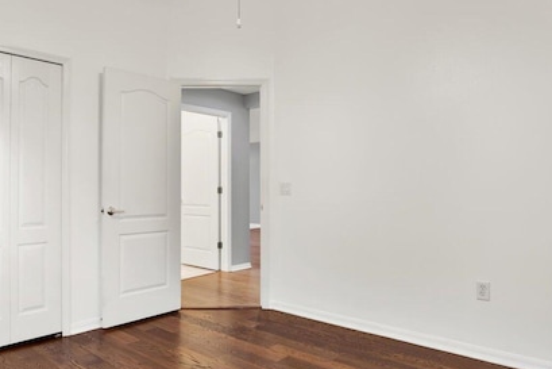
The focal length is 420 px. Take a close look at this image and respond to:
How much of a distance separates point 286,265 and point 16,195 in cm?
221

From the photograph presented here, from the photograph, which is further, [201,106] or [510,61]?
[201,106]

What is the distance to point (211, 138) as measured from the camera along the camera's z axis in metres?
5.65

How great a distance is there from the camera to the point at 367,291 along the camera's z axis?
3.30 metres

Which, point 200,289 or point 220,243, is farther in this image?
point 220,243

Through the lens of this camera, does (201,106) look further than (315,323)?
Yes

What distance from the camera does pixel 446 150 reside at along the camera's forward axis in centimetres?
295

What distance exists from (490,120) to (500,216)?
587mm

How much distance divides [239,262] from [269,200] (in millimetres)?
2061

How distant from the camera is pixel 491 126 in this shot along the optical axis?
2792mm

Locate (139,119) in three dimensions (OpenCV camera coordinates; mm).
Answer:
(-1112, -526, 3335)

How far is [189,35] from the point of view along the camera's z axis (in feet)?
12.0

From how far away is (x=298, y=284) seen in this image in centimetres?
366

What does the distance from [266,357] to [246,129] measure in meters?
3.75

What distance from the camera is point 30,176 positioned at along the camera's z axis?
2.80 metres

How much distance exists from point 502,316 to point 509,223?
57 cm

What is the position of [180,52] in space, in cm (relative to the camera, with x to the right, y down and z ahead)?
(-84, -115, 363)

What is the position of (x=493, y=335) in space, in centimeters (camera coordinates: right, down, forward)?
(131, 93, 278)

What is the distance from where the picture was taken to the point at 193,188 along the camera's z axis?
578cm

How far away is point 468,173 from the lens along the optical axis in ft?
9.41

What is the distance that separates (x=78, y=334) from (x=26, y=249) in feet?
2.48

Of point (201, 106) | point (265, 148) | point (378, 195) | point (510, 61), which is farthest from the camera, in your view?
point (201, 106)

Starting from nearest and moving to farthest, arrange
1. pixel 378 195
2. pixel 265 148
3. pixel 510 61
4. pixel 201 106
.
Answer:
pixel 510 61 < pixel 378 195 < pixel 265 148 < pixel 201 106
